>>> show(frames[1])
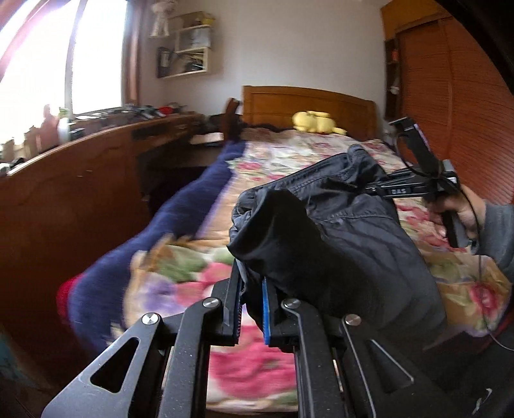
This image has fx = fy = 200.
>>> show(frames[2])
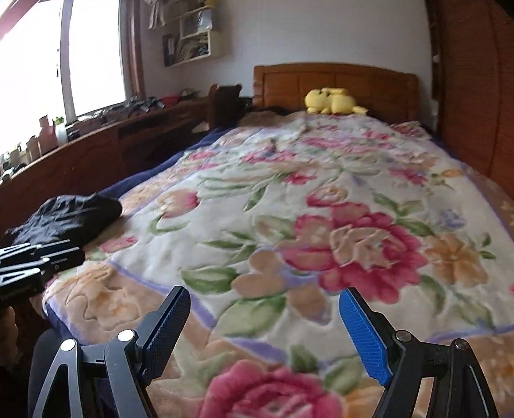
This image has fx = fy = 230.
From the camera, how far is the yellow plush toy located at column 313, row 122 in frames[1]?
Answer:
1.46m
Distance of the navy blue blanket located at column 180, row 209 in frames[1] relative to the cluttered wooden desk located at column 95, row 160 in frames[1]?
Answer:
0.56m
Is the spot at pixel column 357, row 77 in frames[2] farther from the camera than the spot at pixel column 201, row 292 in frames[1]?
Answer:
Yes
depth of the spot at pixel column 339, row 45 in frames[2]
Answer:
1.42m
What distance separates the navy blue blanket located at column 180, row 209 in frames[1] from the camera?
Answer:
0.42m
